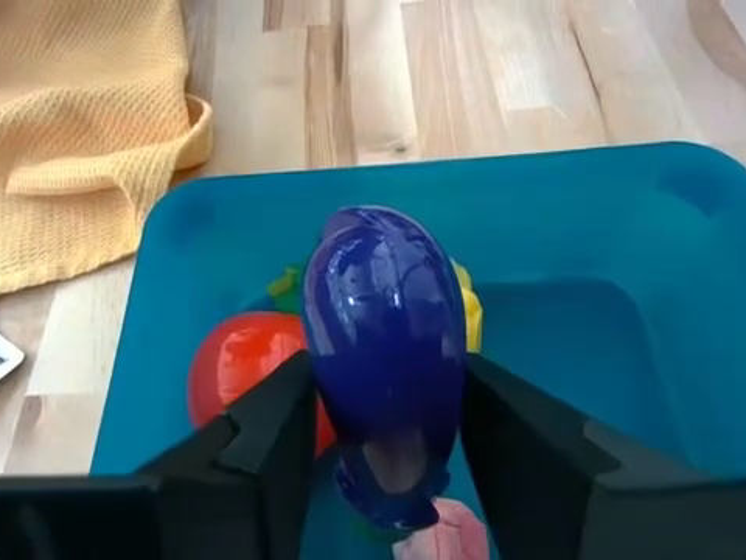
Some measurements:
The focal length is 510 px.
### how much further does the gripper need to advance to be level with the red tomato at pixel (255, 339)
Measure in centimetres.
For the fingertips to be even with the red tomato at pixel (255, 339), the arm must advance 4.9 centimeters.

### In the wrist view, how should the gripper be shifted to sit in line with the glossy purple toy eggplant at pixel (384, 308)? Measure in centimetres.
Lining up the fingers on the glossy purple toy eggplant at pixel (384, 308) means moving them 0.3 centimeters to the left and 2.5 centimeters up.

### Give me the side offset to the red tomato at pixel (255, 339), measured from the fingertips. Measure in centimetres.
Centering the tool tip on the red tomato at pixel (255, 339) calls for a sideways translation of 3.8 centimeters to the left.

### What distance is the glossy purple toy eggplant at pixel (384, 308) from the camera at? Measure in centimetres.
From where the picture was taken, the glossy purple toy eggplant at pixel (384, 308) is about 7.9 centimeters away.

